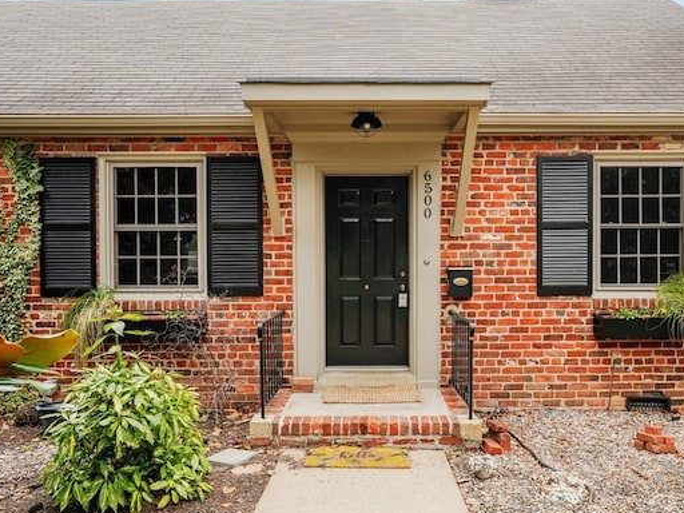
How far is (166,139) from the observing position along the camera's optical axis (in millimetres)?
5656

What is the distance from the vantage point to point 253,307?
5674 mm

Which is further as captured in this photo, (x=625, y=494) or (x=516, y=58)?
(x=516, y=58)

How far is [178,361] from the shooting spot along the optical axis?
18.8 ft

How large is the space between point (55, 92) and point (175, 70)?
48.9 inches

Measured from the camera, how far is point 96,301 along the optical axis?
5528 mm

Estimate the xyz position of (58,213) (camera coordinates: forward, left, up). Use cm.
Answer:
(570, 282, 43)

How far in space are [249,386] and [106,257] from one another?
6.38 feet

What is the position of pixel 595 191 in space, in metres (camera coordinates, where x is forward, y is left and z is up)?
(5.48, -2.55, 0.65)

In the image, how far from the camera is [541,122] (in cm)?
525

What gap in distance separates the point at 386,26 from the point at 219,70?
2534mm

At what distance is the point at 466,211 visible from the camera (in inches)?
217

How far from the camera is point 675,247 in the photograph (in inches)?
217

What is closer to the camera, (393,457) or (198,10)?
(393,457)

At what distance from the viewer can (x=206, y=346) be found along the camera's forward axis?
18.7ft

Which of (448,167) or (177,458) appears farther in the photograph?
(448,167)

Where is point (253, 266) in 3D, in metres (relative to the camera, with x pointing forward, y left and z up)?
(5.63, 0.89, -0.10)

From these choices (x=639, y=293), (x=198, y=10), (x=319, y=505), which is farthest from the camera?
(x=198, y=10)

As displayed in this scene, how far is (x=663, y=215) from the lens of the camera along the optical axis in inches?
217

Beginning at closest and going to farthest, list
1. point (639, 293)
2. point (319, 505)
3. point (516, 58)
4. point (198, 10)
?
point (319, 505)
point (639, 293)
point (516, 58)
point (198, 10)

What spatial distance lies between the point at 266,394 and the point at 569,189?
354 cm

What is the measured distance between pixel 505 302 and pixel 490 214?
0.90m

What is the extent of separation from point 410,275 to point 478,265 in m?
0.69
